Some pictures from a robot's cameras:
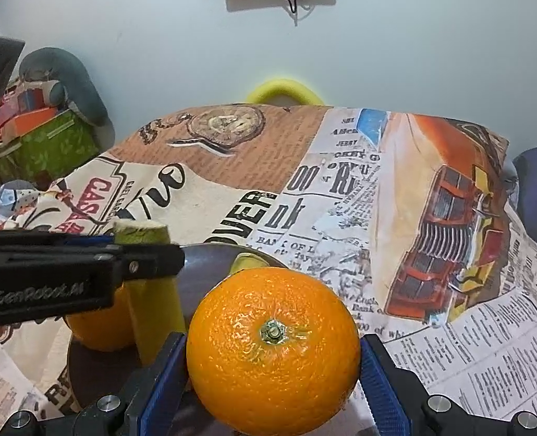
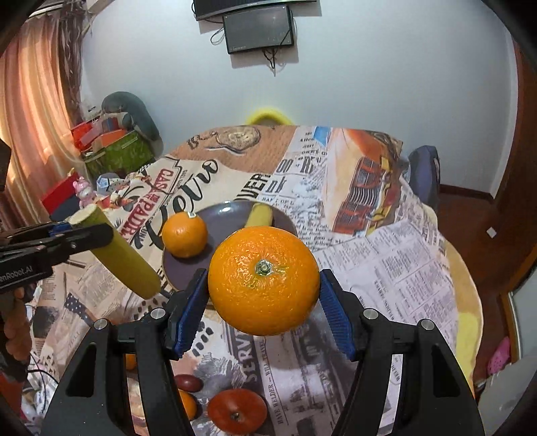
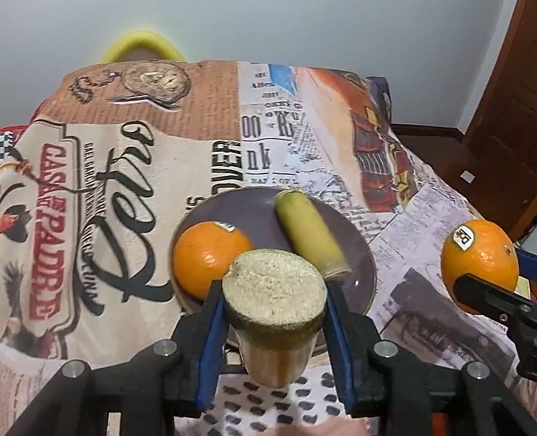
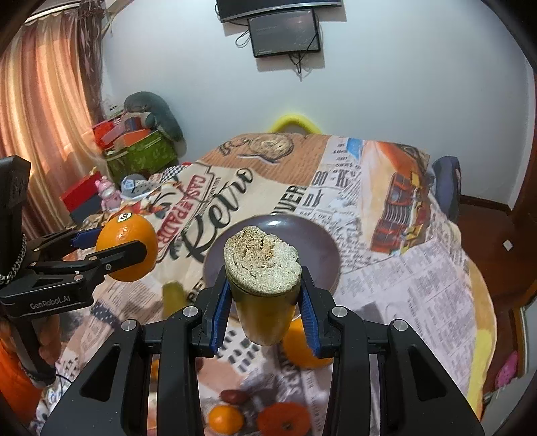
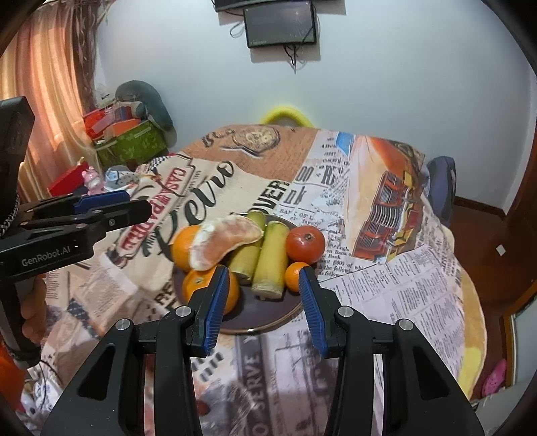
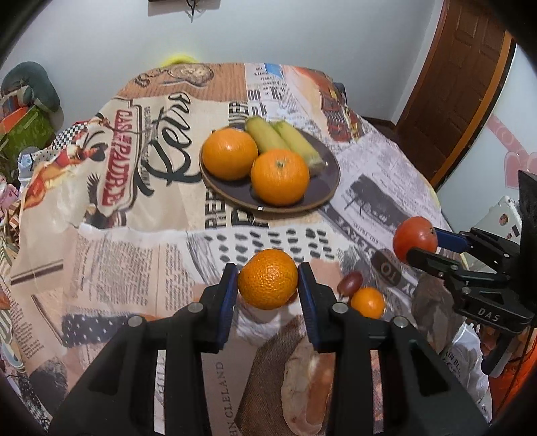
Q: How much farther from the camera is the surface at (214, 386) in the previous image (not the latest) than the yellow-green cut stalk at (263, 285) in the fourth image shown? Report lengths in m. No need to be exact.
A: 0.07 metres
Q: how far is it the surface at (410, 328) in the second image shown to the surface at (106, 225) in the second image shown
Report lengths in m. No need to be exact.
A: 0.20 metres
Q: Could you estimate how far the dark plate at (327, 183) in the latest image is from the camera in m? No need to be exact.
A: 0.27 metres
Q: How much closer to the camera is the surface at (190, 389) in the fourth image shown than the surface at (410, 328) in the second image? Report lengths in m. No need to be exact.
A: 0.02 metres
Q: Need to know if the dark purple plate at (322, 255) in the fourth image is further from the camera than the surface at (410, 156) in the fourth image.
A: no
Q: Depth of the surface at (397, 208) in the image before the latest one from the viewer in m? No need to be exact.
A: 0.33 metres
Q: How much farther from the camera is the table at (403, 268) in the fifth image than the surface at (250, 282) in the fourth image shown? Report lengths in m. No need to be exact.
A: 0.15 metres
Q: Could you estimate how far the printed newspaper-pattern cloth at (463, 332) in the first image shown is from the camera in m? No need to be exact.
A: 0.20 metres
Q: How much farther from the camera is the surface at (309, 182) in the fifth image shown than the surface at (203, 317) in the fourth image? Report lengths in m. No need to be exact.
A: 0.35 metres
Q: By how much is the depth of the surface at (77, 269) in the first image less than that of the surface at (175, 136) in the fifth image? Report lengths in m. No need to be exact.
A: 1.41 metres
